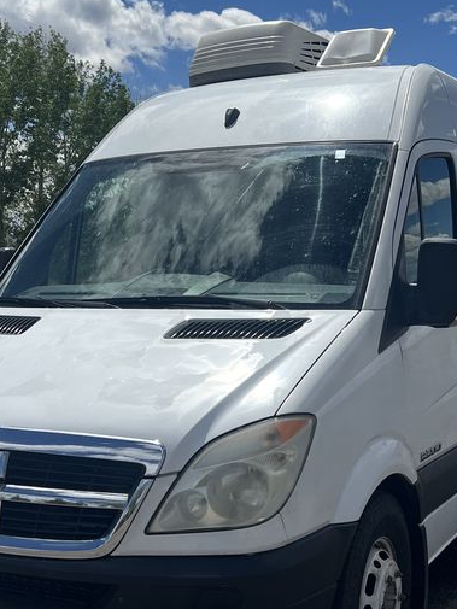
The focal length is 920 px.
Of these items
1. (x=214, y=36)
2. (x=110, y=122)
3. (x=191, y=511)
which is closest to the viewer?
(x=191, y=511)

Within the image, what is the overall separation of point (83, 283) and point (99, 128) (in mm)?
48399

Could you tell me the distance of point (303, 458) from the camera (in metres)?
2.97

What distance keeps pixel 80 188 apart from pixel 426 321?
6.52ft

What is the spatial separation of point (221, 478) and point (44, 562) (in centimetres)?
64

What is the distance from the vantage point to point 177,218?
413cm

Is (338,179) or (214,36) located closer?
(338,179)

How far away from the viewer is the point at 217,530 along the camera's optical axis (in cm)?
289

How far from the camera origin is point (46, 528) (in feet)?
9.89

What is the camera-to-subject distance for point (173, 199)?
423 centimetres

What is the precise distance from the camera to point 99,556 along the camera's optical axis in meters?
2.93

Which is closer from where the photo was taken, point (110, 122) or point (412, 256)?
point (412, 256)

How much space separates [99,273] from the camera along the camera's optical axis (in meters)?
4.17

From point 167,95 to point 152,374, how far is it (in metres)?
2.32

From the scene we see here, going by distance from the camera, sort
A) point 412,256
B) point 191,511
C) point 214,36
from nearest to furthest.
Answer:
point 191,511, point 412,256, point 214,36

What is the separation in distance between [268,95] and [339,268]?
1.26m

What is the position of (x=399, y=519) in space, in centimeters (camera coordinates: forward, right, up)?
(357, 67, -83)

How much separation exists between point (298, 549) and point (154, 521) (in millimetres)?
466

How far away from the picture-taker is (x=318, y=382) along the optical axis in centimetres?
307

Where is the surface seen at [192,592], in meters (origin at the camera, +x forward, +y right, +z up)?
(2.85, -0.11, -0.88)

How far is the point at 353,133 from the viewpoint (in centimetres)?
406

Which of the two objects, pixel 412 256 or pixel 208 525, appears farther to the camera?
pixel 412 256

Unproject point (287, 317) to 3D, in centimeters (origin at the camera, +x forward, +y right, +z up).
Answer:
(343, 22, -5)
